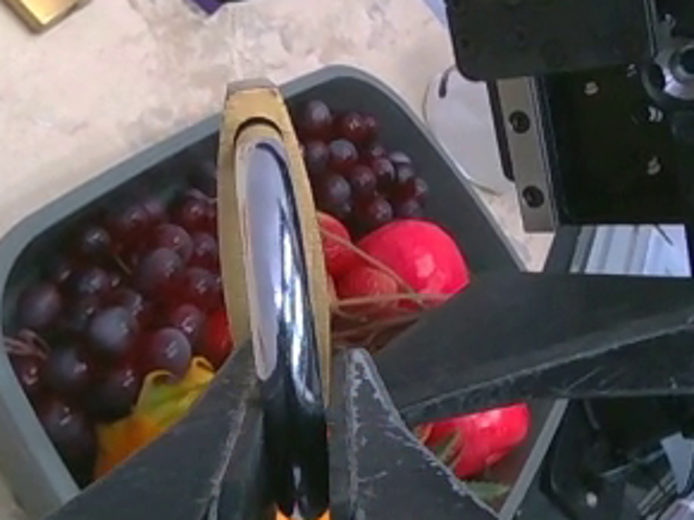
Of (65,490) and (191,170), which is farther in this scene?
(191,170)

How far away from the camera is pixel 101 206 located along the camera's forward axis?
1.339ft

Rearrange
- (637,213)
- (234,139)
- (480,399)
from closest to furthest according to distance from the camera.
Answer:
1. (234,139)
2. (480,399)
3. (637,213)

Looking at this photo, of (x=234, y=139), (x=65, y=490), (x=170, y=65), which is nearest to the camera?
(x=65, y=490)

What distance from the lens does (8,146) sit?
1.485 ft

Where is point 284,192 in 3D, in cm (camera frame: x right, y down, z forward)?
(-0.8, -0.9, 11.9)

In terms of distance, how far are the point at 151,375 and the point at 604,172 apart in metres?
0.21

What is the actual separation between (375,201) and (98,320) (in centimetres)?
22.0

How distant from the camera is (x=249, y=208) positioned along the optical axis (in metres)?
0.12

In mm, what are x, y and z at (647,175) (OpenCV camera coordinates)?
(72, -21, 223)

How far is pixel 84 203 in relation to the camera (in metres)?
0.39

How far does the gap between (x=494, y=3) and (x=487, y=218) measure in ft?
1.31

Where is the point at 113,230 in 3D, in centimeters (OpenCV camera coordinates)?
(-10.4, -1.4, 41.5)

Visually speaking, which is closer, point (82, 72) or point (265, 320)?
point (265, 320)

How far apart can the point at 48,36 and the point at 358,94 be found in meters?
0.19

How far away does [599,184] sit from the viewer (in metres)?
0.23

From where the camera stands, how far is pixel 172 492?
8.8cm

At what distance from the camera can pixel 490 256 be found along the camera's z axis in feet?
1.99

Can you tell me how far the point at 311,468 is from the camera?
0.384 ft

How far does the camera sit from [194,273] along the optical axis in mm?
408

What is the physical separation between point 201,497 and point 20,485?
0.31 metres

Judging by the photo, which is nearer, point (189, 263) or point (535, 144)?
point (535, 144)

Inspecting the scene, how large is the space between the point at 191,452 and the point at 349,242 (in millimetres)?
401
